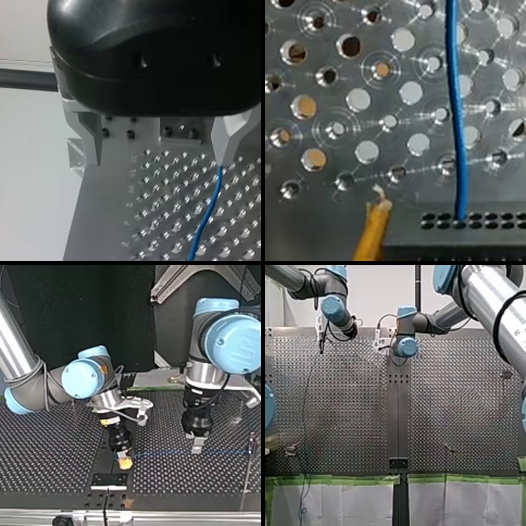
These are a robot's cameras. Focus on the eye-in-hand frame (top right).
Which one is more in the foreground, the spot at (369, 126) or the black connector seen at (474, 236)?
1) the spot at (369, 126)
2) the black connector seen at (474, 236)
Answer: 2
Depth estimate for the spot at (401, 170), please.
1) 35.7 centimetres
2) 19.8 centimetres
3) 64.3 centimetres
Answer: 2
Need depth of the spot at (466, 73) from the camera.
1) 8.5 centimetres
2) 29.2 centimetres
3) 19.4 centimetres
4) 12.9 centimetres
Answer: 3
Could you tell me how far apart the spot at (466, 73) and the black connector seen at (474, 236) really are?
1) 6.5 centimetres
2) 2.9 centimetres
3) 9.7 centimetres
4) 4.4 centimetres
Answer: 3
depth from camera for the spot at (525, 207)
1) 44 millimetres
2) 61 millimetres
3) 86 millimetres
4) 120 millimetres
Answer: 4
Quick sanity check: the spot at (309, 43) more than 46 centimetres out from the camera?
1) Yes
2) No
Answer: 2
